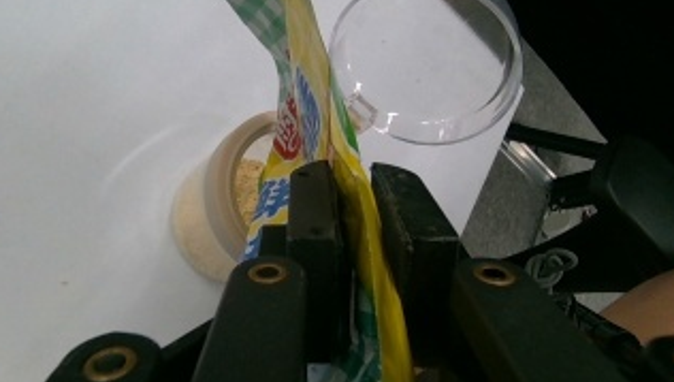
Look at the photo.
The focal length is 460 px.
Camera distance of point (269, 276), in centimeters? 7.5 centimeters.
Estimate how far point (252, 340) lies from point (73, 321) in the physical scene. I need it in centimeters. 22.6 centimeters.
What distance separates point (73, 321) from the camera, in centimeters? 23.7 centimeters.
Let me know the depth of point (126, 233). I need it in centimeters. 25.9 centimeters.
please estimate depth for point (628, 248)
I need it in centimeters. 39.6 centimeters.
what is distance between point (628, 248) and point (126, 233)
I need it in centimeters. 38.7 centimeters.
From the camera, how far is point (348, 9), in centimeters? 18.8 centimeters.
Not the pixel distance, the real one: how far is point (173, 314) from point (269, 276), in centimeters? 21.6 centimeters.
